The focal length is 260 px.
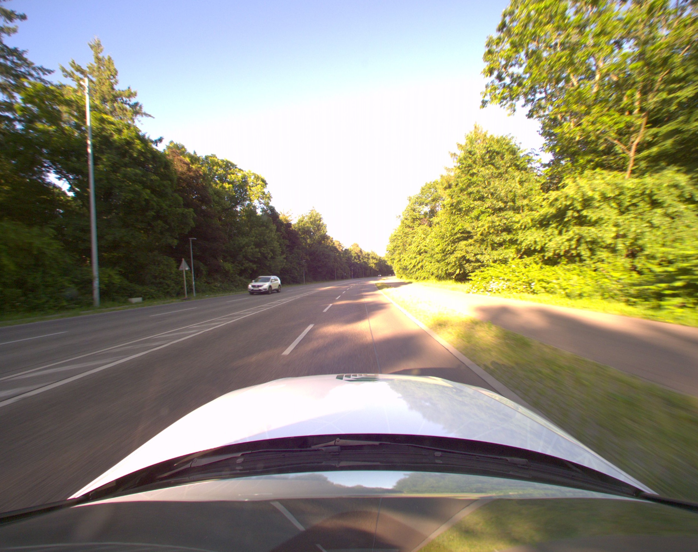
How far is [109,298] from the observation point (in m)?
17.6

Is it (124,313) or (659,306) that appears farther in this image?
(124,313)

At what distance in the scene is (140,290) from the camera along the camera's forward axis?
1977cm

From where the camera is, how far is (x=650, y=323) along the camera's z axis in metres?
6.48

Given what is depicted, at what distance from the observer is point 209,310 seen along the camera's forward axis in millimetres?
12442

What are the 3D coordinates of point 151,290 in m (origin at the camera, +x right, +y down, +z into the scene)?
(-15.64, 1.23, 20.20)

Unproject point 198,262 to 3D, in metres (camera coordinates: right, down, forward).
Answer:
(-16.60, -1.28, 27.84)

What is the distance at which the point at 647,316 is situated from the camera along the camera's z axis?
710cm

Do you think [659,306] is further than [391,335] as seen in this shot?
Yes

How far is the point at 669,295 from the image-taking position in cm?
732

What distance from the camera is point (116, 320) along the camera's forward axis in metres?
9.79

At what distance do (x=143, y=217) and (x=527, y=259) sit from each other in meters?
25.7

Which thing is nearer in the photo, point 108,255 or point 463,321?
point 463,321

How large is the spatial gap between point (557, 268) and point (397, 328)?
10491 mm

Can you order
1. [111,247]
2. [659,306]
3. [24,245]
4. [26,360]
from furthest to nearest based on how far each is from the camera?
[111,247] > [24,245] > [659,306] > [26,360]

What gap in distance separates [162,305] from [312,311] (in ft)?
32.5

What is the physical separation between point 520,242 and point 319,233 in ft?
200

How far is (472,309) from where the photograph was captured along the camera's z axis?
1043 centimetres

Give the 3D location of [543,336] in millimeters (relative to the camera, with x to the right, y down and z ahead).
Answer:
(4247, 1377, 5848)

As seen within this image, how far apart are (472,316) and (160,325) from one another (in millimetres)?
10278

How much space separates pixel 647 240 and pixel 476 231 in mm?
7895

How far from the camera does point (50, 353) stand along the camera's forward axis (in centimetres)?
544

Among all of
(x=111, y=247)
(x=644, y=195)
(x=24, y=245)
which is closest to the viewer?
(x=644, y=195)
